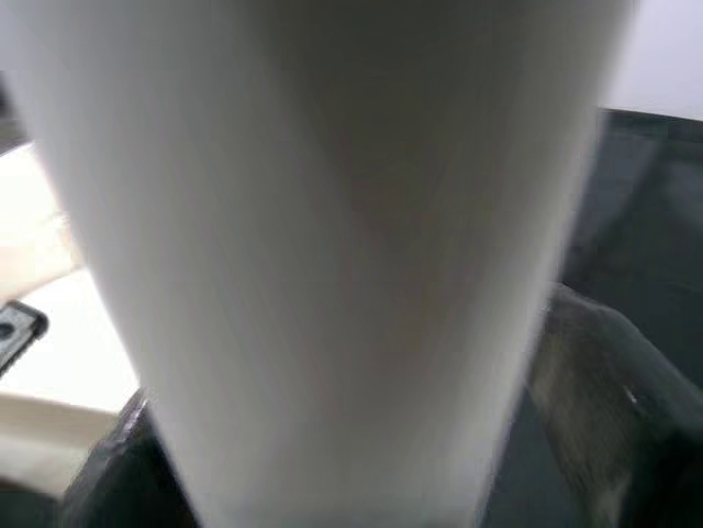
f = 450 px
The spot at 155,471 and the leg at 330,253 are 4.3 cm apart.
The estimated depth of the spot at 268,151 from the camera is 4.2 cm.
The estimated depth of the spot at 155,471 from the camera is 6.3 cm.
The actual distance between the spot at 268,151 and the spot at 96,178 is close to 2.1 cm.
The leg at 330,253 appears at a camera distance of 4.7 cm.
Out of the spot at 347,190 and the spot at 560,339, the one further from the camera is the spot at 560,339.
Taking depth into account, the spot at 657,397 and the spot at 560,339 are 1.5 cm apart.
